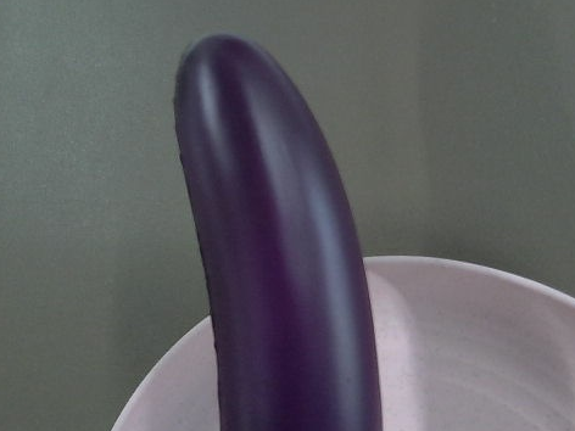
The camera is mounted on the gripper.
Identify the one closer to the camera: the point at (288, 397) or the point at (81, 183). The point at (288, 397).
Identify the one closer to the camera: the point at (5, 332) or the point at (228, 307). The point at (228, 307).
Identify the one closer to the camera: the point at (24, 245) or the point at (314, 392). The point at (314, 392).
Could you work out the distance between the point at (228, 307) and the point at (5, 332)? 19.0cm.
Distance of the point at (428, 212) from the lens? 23.3cm.
